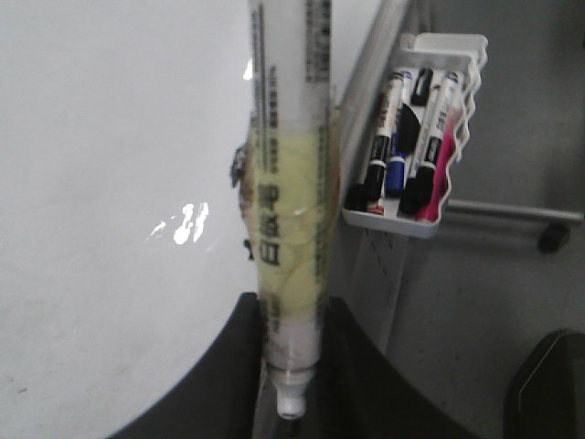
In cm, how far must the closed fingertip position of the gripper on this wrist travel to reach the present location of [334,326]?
2.4

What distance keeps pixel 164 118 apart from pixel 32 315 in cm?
9.3

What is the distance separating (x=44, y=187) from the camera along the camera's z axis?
171mm

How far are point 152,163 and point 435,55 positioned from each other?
1.204ft

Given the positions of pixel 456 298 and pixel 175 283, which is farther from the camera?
pixel 456 298

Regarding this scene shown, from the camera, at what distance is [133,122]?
0.19m

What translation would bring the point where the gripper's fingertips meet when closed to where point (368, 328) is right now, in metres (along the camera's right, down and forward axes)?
(0.095, 0.126, 0.447)

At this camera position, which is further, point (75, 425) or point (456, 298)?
point (456, 298)

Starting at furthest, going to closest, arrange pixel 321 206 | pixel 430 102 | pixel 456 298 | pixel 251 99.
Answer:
1. pixel 456 298
2. pixel 430 102
3. pixel 251 99
4. pixel 321 206

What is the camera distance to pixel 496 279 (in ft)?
3.25

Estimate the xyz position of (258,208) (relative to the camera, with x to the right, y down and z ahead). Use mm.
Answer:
(-6, 1, 80)

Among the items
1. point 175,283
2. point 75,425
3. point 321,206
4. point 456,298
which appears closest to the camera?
point 321,206

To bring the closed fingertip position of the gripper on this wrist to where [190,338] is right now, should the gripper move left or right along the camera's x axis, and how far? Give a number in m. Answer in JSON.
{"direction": "left", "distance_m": 0.040}

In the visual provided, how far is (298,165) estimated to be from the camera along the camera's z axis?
74 millimetres

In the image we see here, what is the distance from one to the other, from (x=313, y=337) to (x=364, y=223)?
11.82 inches

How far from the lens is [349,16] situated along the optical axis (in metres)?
0.27

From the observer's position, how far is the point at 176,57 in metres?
0.21

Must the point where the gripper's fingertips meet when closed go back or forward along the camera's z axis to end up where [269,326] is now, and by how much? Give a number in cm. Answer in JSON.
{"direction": "back", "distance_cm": 2.3}

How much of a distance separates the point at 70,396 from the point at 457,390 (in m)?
0.91

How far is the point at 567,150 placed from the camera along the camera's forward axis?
114.1 cm

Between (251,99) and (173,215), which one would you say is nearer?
(173,215)

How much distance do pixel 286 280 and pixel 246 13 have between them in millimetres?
194

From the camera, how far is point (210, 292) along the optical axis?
188 millimetres

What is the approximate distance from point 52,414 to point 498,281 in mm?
994

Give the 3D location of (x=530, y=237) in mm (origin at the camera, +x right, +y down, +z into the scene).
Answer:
(531, 80, 1017)

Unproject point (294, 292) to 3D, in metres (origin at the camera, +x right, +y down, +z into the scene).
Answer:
(0.000, 0.017, 0.086)

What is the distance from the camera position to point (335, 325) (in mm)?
96
